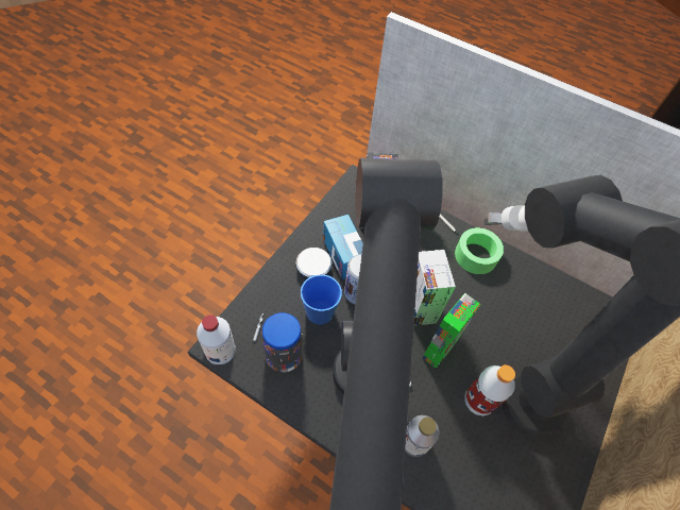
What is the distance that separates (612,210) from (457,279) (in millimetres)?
547

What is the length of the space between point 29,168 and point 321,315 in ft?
6.026

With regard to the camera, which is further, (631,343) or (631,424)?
(631,424)

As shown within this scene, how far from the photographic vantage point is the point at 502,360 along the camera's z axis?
1.091m

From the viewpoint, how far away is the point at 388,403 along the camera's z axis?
1.674 ft

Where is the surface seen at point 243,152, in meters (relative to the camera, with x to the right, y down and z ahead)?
(-0.455, -0.485, 2.322)

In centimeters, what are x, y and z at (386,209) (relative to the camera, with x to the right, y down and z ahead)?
(5.8, -5.6, 61.2)

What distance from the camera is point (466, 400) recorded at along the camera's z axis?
3.358ft

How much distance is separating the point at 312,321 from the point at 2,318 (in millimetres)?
1365

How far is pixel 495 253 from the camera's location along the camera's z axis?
3.906 ft

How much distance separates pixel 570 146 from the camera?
3.613 ft

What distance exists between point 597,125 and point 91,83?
7.957 feet

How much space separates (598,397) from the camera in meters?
0.888

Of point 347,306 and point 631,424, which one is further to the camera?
point 347,306

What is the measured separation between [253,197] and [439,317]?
4.254 ft

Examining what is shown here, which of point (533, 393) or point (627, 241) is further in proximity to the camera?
point (533, 393)

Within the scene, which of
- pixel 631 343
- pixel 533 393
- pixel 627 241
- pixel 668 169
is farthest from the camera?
pixel 668 169

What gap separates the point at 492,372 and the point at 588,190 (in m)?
0.381

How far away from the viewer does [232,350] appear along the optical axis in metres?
1.033

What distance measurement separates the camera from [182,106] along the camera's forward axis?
97.13 inches

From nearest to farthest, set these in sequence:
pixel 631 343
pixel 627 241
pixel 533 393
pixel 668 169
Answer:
1. pixel 627 241
2. pixel 631 343
3. pixel 533 393
4. pixel 668 169

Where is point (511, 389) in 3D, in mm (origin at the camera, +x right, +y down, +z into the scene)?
(323, 253, 925)

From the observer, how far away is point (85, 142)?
7.526 ft
